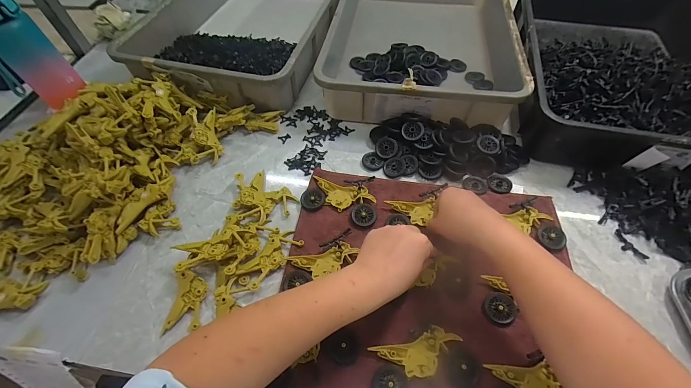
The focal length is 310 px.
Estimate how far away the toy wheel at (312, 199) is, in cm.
48.4
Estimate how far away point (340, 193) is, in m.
0.48
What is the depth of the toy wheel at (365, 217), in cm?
46.2
